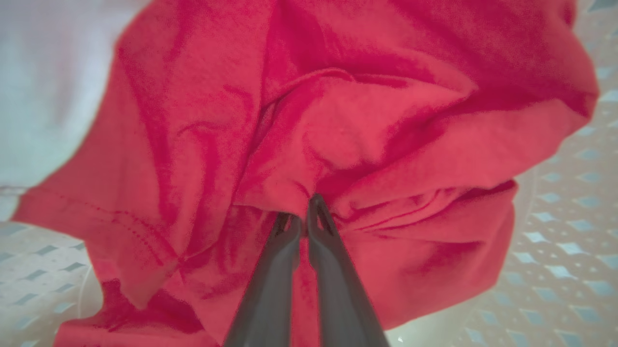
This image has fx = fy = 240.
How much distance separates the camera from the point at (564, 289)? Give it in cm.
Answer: Approximately 12.2 cm.
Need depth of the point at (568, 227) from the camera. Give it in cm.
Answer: 12.4 cm.
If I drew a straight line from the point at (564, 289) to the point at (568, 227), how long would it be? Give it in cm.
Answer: Around 3.6 cm, point to point.
